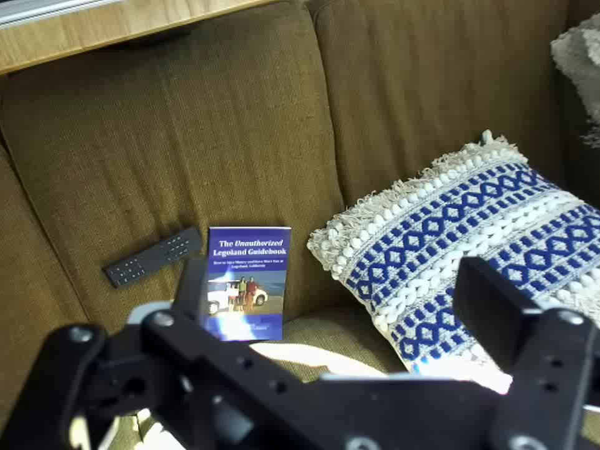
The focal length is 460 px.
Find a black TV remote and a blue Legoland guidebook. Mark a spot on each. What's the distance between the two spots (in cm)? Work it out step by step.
Black TV remote: pixel (182, 244), depth ≈ 80.8 cm
Blue Legoland guidebook: pixel (249, 249), depth ≈ 85.3 cm
Difference in the image plane ≈ 11.9 cm
Depth difference = 85.3 − 80.8 = 4.5 cm
Total distance = √(difference in the image plane² + depth difference²) = √(11.9² + 4.5²) = 12.7 cm
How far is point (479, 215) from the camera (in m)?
0.781
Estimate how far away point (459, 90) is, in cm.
88.3
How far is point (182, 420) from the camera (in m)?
0.107
